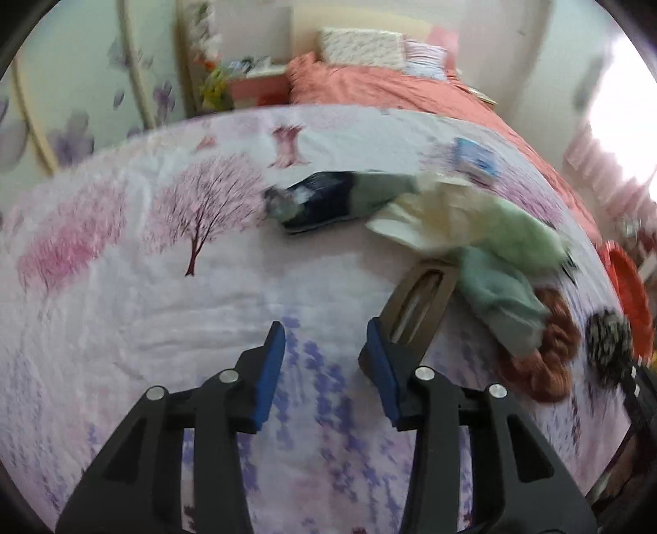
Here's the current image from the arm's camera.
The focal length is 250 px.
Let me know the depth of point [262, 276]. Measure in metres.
0.169 metres
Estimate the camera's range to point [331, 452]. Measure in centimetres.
11.2 centimetres
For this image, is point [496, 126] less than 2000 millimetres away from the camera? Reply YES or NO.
YES
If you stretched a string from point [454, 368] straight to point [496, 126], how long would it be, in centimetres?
167.3 centimetres
